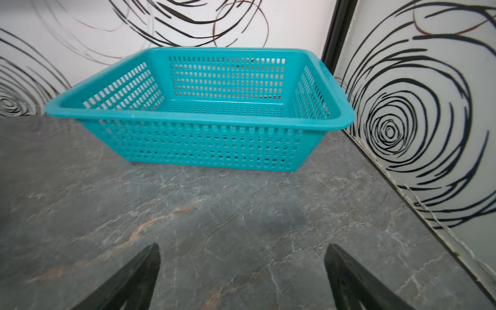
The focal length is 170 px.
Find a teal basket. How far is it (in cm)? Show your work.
Pixel: (198, 122)
Endpoints: (46, 104), (354, 112)
Apparent span = √((354 − 46)² + (112 − 104)²) = 308 px
True span ≈ 34.9 cm
Distance = focal length × true span ÷ apparent span = 170 × 34.9 ÷ 308 = 19.3 cm
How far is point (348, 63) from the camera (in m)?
0.39
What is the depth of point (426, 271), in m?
0.17
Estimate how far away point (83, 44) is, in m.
0.36
